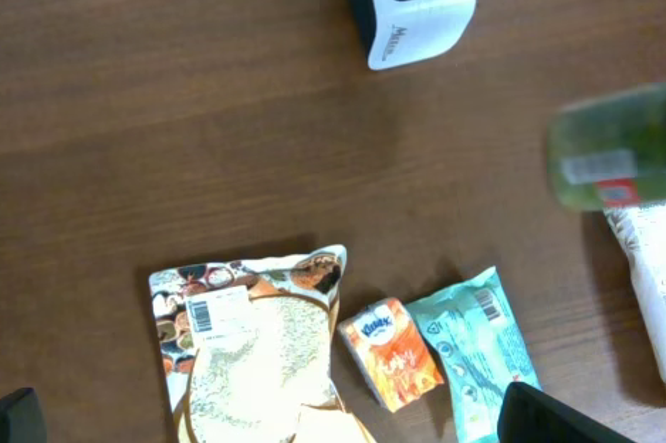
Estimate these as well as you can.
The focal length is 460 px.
1. Which of the barcode at (483, 296) and the printed white label at (219, 308) is closer to the fingertips of the robot arm?
(1) the printed white label
(2) the barcode
1
